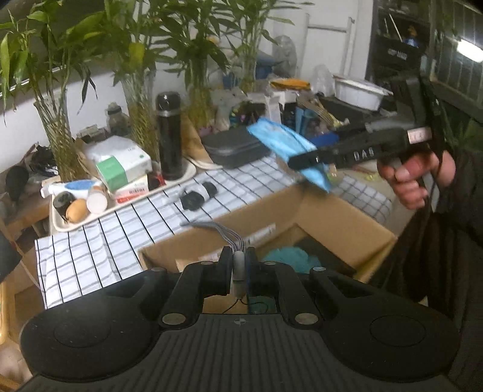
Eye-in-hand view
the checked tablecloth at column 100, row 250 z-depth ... 39.5 cm.
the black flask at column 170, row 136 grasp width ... 5.8 cm.
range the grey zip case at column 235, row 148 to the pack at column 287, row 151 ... 37.8 cm.
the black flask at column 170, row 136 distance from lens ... 53.2 cm.
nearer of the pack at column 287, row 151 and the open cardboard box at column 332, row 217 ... The pack.
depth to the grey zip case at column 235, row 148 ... 61.8 cm.
